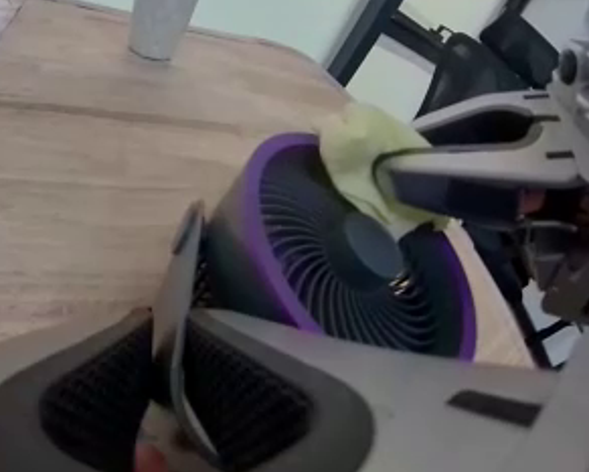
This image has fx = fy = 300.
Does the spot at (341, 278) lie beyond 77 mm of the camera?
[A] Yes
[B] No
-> [A] Yes
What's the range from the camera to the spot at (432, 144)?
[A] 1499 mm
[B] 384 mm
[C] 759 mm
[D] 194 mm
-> [D] 194 mm
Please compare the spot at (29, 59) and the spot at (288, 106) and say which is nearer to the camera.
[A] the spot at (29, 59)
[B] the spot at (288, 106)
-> [A] the spot at (29, 59)
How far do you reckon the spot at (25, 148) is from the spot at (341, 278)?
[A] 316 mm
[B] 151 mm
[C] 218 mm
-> [C] 218 mm
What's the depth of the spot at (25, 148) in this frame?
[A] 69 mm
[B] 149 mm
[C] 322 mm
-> [B] 149 mm
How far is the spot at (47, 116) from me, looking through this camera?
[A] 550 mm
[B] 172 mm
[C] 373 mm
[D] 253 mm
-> [B] 172 mm
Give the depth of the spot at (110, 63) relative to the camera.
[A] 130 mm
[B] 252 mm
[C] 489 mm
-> [B] 252 mm
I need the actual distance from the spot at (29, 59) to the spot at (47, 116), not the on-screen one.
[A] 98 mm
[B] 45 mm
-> [A] 98 mm
